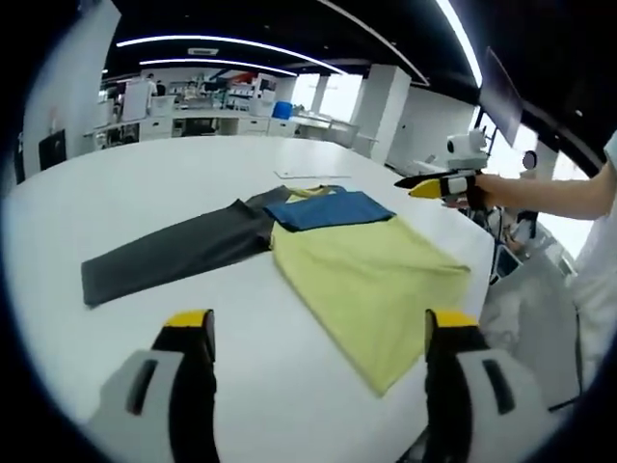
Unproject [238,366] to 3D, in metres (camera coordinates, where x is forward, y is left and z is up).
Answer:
(0.149, 0.075, -0.133)

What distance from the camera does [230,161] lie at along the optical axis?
0.586 meters

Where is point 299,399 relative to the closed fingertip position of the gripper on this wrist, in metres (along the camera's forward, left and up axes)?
(0.011, 0.014, -0.109)

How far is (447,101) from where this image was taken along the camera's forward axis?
144.43 inches

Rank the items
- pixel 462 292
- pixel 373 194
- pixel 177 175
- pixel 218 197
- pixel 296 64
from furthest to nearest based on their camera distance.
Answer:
pixel 296 64, pixel 373 194, pixel 177 175, pixel 218 197, pixel 462 292

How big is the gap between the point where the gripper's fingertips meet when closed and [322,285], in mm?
139

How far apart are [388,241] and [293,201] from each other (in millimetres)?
219

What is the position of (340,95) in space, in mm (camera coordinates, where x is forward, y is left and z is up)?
(5371, -713, 4070)

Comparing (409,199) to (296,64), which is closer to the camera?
(409,199)

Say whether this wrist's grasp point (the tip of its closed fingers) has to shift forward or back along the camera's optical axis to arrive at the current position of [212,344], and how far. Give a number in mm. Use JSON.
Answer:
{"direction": "back", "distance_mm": 39}

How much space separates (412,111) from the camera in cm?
444.8

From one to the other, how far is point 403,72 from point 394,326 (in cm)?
534.5

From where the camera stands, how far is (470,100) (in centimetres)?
319.6

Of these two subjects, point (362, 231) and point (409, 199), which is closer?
point (362, 231)

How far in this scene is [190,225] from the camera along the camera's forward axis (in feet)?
0.950

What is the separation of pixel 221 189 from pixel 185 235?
0.603 ft

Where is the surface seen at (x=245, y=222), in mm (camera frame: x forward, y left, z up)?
(336, 125, 6)

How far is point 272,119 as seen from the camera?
227.7 centimetres

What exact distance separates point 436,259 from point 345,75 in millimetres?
6755

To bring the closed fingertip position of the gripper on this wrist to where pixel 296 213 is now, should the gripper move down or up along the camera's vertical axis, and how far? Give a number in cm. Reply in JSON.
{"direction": "up", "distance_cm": 7.4}

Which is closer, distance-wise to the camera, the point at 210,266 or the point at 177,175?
the point at 210,266

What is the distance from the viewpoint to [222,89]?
4.696 m

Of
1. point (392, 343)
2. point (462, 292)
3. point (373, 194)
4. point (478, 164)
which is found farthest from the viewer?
point (373, 194)

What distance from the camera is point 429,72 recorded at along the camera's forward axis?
3281 mm

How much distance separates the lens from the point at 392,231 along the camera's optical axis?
43.7 centimetres

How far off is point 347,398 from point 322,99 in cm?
723.4

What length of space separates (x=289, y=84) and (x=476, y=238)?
25.582 ft
